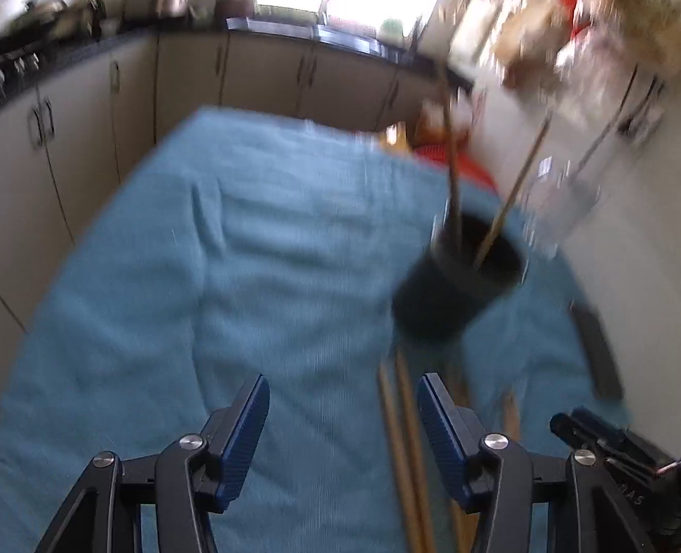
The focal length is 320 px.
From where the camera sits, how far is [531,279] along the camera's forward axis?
0.408m

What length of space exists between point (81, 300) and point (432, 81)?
1466mm

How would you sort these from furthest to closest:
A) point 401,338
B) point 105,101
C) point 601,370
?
point 105,101 > point 601,370 > point 401,338

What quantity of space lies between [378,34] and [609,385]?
196.2 cm

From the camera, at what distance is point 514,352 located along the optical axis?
30.1cm

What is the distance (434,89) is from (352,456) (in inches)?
57.68

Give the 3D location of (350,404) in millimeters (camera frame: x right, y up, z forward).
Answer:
(7, -92, 217)

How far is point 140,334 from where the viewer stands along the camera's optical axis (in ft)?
0.655

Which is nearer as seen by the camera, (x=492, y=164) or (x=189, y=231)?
(x=189, y=231)

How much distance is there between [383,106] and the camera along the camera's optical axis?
1291 mm

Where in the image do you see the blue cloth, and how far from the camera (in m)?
(223, 284), 0.252 m

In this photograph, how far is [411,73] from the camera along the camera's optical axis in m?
1.164

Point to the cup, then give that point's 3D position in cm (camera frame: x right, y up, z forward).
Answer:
(448, 294), at (8.0, -1.2, 22.8)

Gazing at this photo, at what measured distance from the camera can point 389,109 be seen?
130.0 centimetres

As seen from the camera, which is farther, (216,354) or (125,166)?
(125,166)

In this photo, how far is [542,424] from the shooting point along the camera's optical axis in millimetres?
247

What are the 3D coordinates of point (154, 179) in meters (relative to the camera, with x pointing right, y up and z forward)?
(-0.216, 0.117, 0.314)

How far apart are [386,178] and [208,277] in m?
0.309

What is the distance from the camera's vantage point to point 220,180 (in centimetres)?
34.3
